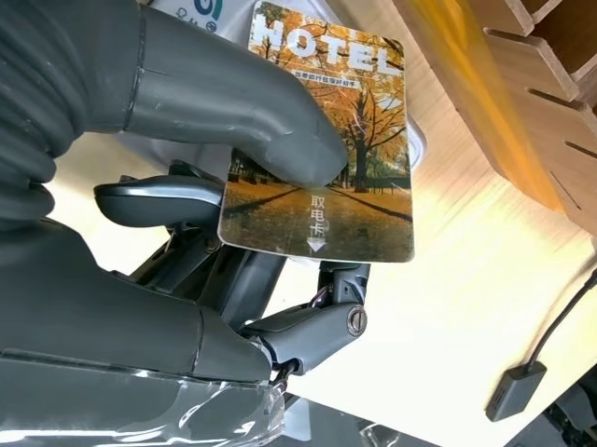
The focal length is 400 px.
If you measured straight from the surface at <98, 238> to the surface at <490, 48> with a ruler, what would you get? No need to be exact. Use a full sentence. A straight line from the surface at <98, 238> to the surface at <490, 48> would be 20 cm long.
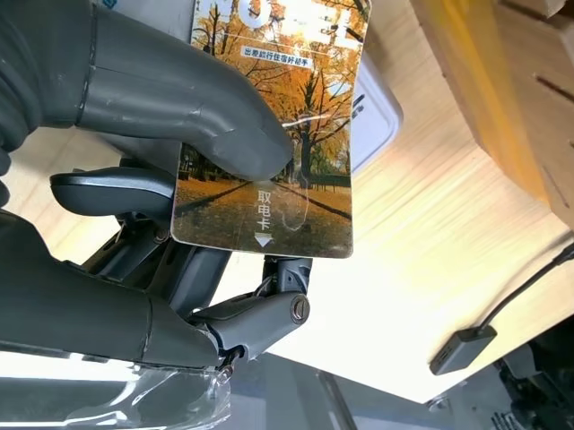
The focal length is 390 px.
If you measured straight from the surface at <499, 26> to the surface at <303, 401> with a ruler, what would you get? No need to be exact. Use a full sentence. A straight line from the surface at <499, 26> to the surface at <303, 401> would be 144 cm long.
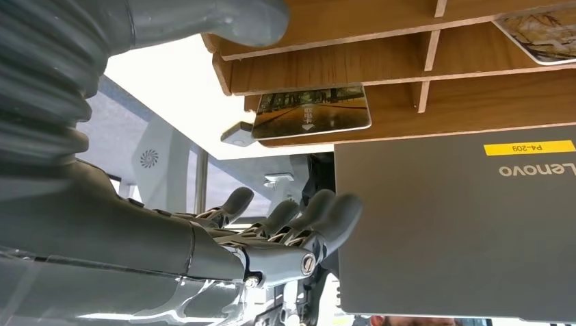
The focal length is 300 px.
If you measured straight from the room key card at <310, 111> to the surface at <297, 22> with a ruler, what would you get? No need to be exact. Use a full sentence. A straight line from the room key card at <310, 111> to the surface at <297, 22> would be 4 cm long.
